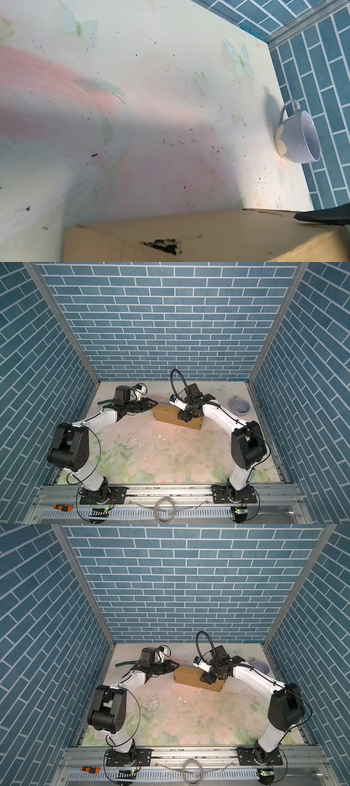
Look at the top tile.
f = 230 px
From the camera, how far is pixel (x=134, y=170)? 26.6cm
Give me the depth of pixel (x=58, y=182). 21.4cm
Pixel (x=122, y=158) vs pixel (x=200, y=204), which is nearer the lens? pixel (x=122, y=158)
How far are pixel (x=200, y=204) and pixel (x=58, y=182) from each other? 17.9cm
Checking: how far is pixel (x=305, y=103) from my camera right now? 69.1cm
